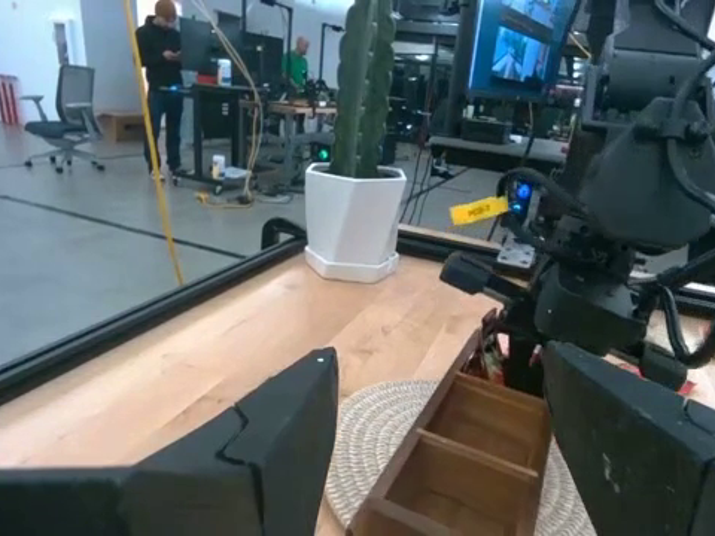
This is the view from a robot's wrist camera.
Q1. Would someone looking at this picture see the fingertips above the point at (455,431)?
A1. Yes

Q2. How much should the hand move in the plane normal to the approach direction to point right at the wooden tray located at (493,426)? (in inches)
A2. 2.2 inches to the right and 5.8 inches down

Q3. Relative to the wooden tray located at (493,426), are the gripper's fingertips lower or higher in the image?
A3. Higher

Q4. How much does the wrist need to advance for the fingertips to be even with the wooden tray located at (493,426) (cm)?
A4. Around 16.8 centimetres

